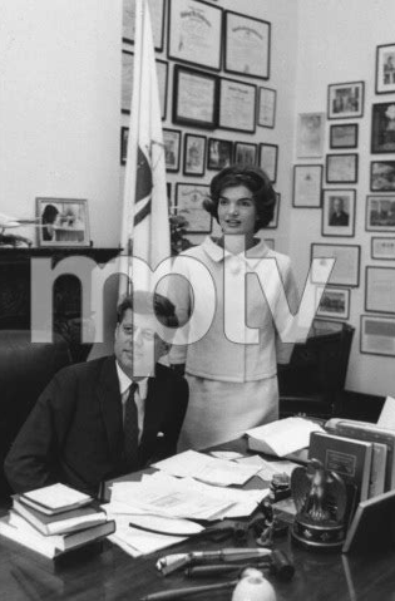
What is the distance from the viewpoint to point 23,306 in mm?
3283

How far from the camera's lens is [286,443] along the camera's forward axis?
2.10m

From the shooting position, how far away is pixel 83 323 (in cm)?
351

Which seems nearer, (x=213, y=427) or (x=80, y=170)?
(x=213, y=427)

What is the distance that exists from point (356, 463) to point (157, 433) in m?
0.70

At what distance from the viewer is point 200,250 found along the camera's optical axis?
260cm

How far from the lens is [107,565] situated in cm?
135

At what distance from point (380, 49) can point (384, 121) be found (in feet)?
1.65

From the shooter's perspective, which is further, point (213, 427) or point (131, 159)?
point (131, 159)

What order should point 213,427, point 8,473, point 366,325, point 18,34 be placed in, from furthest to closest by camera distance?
1. point 366,325
2. point 18,34
3. point 213,427
4. point 8,473

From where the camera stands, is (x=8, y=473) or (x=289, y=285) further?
(x=289, y=285)

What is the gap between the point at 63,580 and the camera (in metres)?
1.29

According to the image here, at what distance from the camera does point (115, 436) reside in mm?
1966

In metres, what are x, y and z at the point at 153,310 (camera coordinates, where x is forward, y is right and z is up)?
(2.16, -0.13, -0.03)

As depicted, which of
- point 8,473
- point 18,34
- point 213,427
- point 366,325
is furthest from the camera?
point 366,325

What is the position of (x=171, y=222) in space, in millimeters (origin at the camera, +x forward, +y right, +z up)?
(4052, -143, 420)

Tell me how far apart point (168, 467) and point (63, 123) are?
2.15 meters

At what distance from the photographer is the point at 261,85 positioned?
5416 mm

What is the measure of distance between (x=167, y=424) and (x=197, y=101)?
3.18 meters

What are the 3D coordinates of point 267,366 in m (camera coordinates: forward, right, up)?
(2.55, 0.24, -0.23)

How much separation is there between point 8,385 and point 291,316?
3.37 ft

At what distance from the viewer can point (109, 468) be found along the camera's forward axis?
6.41ft

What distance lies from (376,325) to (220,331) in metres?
3.16
